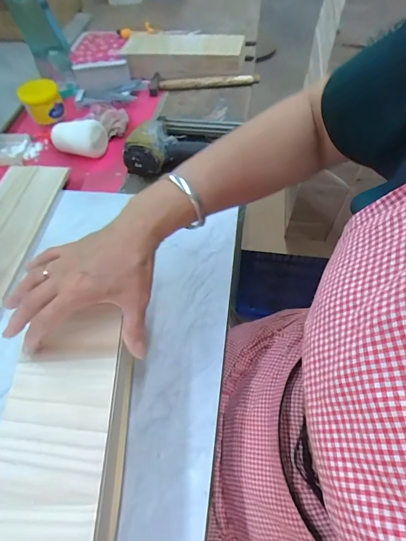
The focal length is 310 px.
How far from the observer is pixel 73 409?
0.287m

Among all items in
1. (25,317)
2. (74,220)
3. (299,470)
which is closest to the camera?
(299,470)

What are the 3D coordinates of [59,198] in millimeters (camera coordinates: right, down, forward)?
(-239, -119, 524)

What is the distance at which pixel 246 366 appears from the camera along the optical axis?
1.447 feet

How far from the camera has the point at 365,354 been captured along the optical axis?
15.2 centimetres

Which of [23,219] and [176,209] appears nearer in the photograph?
[176,209]

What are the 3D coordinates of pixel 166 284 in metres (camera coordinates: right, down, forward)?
(-0.050, 0.019, 0.425)

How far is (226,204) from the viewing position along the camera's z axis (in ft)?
1.059

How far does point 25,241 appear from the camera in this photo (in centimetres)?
57.1

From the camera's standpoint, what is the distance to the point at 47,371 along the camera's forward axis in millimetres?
308

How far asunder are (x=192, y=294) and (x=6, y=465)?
0.252 metres

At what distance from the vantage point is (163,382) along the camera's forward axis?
1.166ft

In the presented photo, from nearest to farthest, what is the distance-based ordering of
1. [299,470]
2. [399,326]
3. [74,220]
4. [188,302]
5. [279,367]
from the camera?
1. [399,326]
2. [299,470]
3. [279,367]
4. [188,302]
5. [74,220]

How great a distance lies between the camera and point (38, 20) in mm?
616

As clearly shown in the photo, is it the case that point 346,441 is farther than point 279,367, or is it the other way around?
point 279,367

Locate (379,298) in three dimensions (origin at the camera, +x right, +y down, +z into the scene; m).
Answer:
(0.088, 0.014, 0.157)

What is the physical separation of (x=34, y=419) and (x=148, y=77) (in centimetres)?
75.8

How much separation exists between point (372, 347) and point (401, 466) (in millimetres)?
48

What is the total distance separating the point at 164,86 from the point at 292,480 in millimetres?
793

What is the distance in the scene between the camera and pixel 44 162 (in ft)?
2.123

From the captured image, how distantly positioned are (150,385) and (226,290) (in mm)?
154

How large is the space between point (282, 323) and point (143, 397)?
9.04 inches

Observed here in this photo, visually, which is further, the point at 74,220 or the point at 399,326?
the point at 74,220
